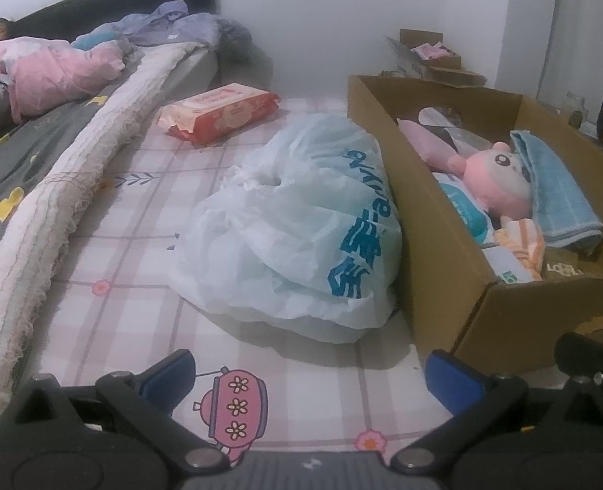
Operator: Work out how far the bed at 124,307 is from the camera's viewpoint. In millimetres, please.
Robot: 303 millimetres
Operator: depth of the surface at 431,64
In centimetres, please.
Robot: 154.7 centimetres
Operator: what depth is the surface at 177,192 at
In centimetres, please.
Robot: 44.6 centimetres
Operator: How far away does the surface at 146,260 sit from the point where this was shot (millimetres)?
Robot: 349 millimetres
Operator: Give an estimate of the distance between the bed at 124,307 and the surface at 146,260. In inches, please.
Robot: 2.4 inches
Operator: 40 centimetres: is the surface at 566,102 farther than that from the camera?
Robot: yes
